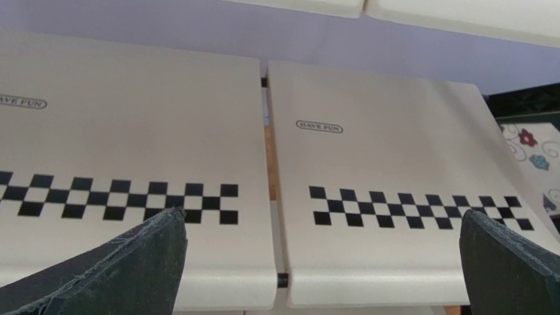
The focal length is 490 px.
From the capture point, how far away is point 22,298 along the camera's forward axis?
8.4cm

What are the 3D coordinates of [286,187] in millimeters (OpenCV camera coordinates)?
(6, 22, 362)

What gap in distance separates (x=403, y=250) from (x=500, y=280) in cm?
23.2

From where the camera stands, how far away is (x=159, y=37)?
2.151 ft

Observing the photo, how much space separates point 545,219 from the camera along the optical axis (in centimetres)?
38.3

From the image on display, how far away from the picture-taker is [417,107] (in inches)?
18.23

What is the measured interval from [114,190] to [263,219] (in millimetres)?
101

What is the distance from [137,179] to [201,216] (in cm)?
5.4

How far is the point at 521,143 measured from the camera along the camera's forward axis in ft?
2.70

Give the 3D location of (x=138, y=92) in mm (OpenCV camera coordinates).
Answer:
(-114, -53, 409)

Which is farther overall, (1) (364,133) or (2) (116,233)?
(1) (364,133)

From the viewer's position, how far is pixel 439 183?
395mm

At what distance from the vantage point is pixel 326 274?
312mm

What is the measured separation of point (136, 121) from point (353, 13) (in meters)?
0.26

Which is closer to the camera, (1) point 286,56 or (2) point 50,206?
(2) point 50,206

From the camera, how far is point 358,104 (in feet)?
1.48

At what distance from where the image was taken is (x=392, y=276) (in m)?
0.32

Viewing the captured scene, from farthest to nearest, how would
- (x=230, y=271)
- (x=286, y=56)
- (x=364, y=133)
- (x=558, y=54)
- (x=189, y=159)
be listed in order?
1. (x=558, y=54)
2. (x=286, y=56)
3. (x=364, y=133)
4. (x=189, y=159)
5. (x=230, y=271)

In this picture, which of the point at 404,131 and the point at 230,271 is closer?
the point at 230,271

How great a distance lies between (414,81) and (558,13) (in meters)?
0.32

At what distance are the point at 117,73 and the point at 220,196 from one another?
15.5 centimetres

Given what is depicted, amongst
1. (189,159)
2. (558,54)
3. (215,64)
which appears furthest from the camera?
(558,54)

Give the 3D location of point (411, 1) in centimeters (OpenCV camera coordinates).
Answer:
(4.6, -5.5, 16.9)
